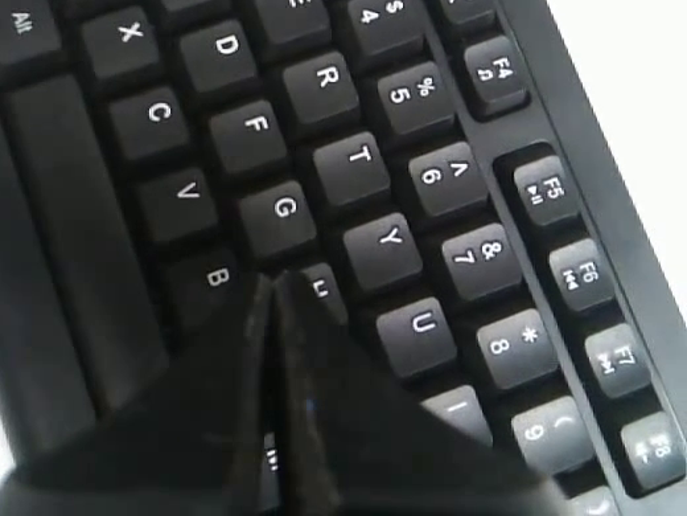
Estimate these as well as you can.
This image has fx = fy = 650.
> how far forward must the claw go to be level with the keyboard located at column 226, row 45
~0.043 meters.
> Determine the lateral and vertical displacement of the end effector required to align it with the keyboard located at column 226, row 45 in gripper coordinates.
Left by 0.009 meters, up by 0.049 meters.
